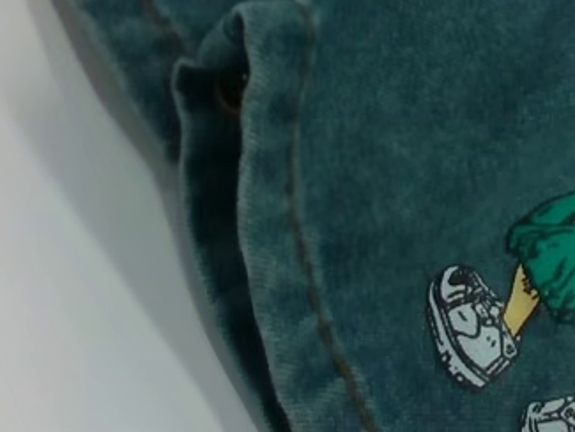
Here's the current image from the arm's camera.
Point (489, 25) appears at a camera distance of 236 mm.
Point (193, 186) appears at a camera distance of 207 mm.
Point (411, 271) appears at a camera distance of 215 mm.
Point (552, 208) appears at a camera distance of 233 mm.
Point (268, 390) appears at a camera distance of 201 mm.
